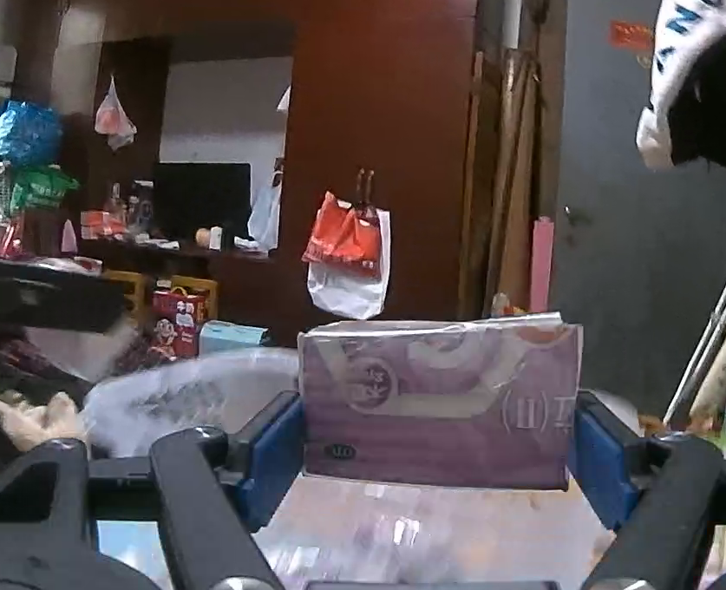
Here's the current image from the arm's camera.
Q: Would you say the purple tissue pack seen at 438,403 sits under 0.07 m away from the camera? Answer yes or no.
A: No
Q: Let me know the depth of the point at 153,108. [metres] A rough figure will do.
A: 3.33 m
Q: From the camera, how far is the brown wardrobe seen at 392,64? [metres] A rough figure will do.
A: 2.41 m
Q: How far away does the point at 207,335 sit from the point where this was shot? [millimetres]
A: 2625 mm
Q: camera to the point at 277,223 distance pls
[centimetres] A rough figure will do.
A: 288 cm
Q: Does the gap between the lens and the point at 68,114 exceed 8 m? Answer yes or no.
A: No
